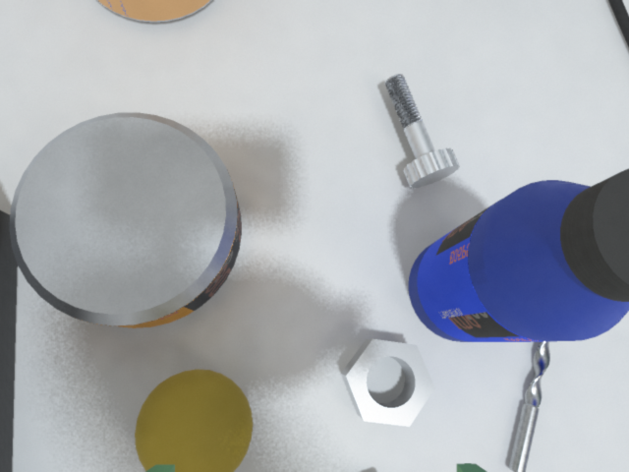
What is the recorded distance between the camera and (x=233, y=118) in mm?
238

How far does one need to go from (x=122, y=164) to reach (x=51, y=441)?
11.5cm

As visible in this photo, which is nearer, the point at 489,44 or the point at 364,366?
the point at 364,366

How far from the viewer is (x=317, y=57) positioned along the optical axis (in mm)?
248

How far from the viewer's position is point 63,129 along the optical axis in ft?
0.76

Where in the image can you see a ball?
[195, 424]

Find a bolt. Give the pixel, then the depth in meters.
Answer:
[423,148], 0.224 meters

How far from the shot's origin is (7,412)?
19.9cm

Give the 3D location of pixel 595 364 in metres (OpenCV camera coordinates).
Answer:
(0.129, 0.059, 0.226)

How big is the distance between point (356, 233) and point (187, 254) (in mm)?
80

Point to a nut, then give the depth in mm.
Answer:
(411, 389), 205 mm

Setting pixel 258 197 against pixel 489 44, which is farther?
pixel 489 44

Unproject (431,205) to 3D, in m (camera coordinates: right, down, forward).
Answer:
(0.056, -0.015, 0.236)

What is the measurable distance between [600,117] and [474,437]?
17.2 centimetres

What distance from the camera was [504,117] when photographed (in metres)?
0.25

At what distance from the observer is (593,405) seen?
0.728 feet

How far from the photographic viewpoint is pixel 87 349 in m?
0.21

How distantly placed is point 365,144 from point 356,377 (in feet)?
0.36

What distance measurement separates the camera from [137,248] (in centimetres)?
18.7

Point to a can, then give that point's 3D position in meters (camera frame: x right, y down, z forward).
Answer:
[126,221], at (-0.071, -0.005, 0.188)

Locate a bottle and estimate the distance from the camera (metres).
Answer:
(565, 259), 0.120 metres
